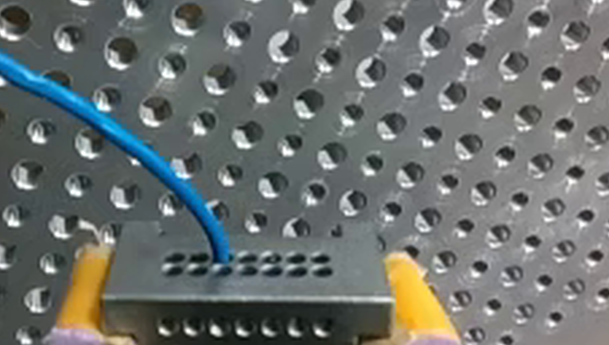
depth to the grey connector block @ (243,278) (mm) = 116
Euclidean pixel (14,41)–pixel (160,238) (mm) = 104
greater camera distance (pixel (160,238), pixel (596,214)) = pixel (596,214)
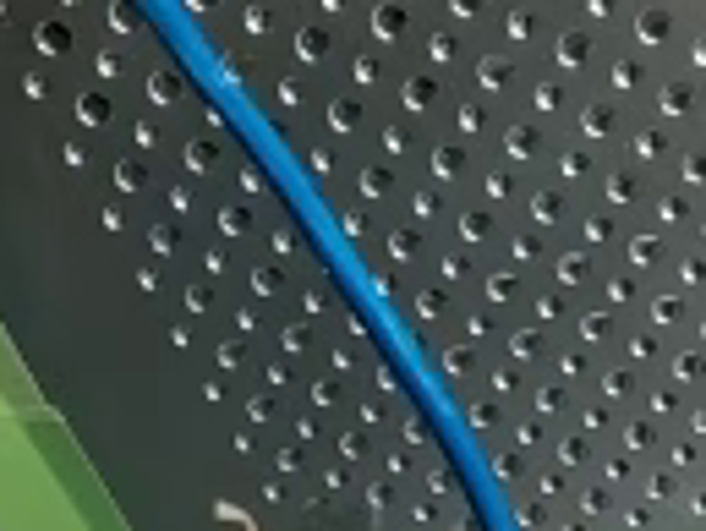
depth to pixel (391,495) (mm) = 488
Euclidean pixel (8,128)–pixel (391,495) (mm) = 152
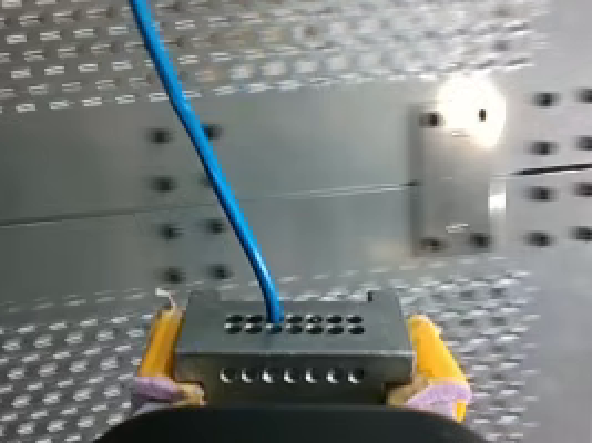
depth to pixel (504,415) (mm) = 469
Euclidean pixel (504,415)–pixel (118,415) (mm) = 267
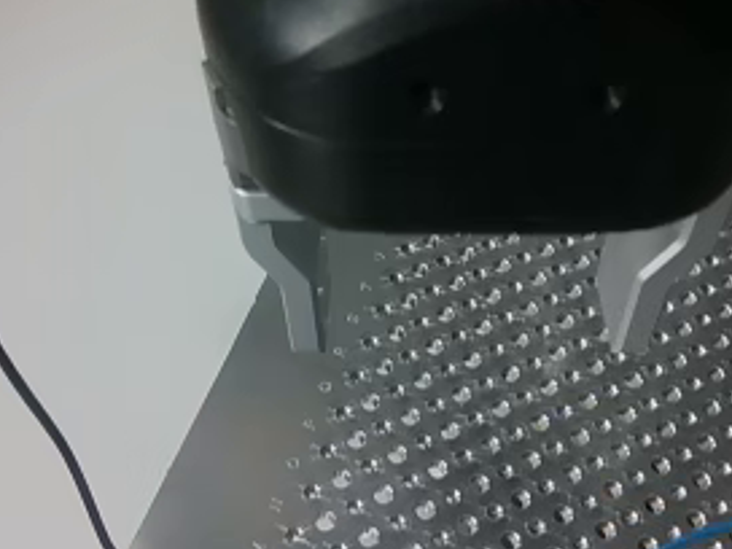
depth to the perforated table @ (690,402) (mm) = 401
Euclidean the perforated table @ (690,402)–pixel (281,407) (mm) = 203
